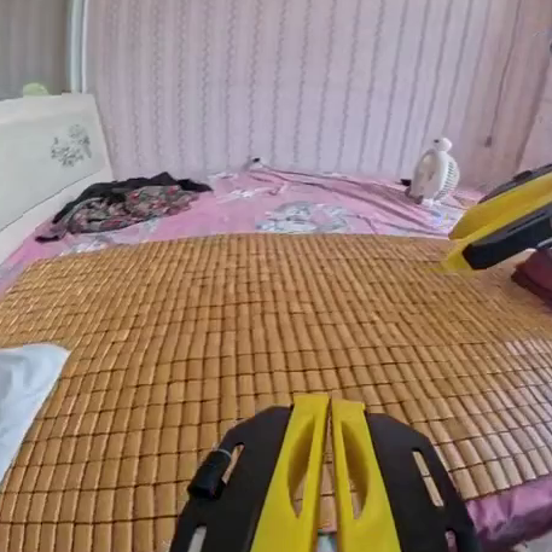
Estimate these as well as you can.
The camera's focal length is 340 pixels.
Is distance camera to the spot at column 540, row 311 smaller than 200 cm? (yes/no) yes
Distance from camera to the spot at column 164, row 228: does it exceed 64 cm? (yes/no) yes
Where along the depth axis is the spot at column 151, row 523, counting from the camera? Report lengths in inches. 12.0 in
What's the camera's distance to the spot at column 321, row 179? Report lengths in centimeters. 198.2 cm
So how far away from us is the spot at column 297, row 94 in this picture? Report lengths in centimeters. 208.1 cm
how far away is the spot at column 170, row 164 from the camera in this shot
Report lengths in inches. 86.6 in
